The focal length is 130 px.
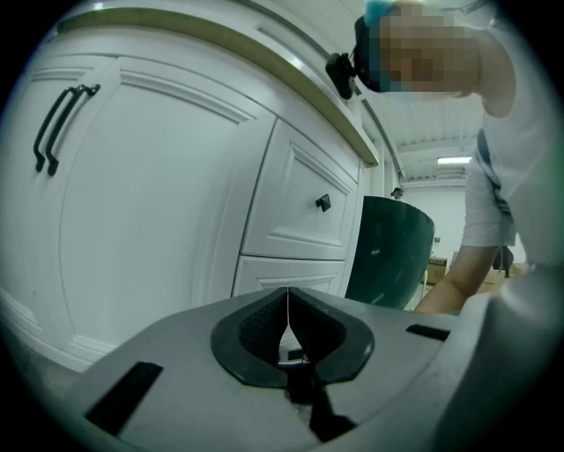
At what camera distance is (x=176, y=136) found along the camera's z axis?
0.351 feet

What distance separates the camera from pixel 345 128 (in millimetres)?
259

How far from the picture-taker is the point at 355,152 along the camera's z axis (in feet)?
1.079

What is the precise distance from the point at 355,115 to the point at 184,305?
225.5 centimetres

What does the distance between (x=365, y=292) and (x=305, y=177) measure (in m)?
0.551

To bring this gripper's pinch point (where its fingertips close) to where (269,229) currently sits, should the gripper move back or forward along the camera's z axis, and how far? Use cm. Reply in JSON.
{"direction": "forward", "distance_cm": 7.7}

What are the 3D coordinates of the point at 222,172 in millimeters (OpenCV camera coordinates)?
(-72, -62, 143)

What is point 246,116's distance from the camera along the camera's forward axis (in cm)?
14.8

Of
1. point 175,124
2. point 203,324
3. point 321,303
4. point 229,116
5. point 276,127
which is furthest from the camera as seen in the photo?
point 276,127

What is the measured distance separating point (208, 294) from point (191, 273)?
0.112ft

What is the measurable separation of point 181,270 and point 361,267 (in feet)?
1.913

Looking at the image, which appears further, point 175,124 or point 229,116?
point 229,116

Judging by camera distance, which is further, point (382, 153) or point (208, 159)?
point (382, 153)

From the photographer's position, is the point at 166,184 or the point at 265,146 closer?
the point at 166,184

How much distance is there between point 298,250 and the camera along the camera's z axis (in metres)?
0.223

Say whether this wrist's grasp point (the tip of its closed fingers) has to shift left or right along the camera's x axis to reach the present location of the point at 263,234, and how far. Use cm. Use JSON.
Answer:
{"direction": "left", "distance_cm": 3.6}

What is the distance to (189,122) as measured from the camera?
0.112m

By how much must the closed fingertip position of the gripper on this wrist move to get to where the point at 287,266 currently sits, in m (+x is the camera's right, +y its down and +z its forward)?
(-0.001, 0.014, 0.101)

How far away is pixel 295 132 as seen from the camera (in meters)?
0.197

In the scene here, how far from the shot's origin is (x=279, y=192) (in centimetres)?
19.3

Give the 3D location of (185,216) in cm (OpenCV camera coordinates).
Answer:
(-10.5, -0.9, 12.4)

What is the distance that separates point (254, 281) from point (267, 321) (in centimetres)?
10.6

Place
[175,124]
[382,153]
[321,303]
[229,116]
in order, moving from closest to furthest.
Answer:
[321,303], [175,124], [229,116], [382,153]

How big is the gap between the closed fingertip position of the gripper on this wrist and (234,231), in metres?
0.093

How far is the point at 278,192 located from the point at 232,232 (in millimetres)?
88

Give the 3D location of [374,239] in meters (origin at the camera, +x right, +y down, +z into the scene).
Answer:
(0.362, 0.058, 0.464)

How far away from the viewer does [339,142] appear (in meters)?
0.278
